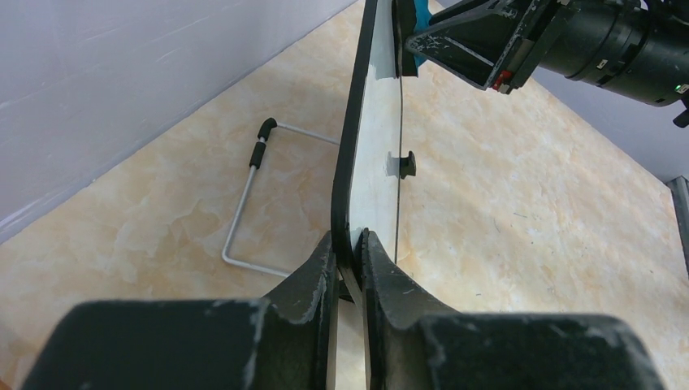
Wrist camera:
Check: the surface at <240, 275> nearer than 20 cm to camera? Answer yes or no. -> No.
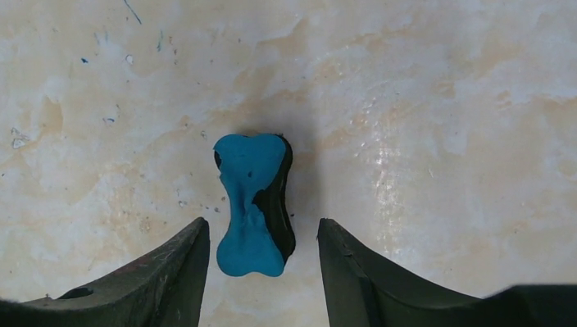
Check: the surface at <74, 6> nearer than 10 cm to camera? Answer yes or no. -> No.
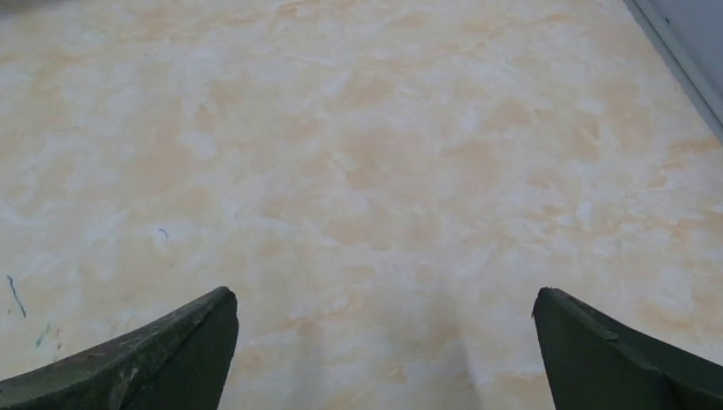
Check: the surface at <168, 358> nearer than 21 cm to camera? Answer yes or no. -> Yes.
